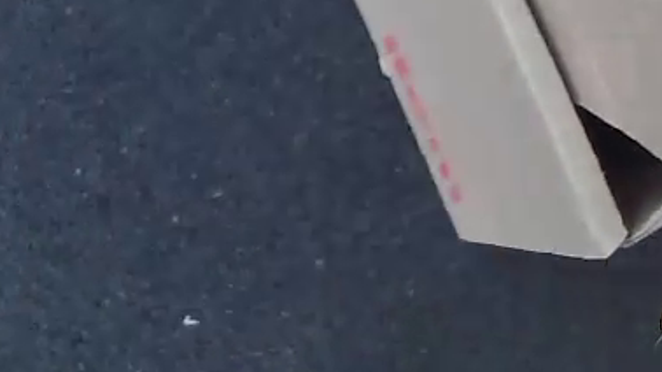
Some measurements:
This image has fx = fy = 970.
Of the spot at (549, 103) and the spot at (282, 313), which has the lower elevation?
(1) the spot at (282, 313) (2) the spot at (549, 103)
(1) the spot at (282, 313)
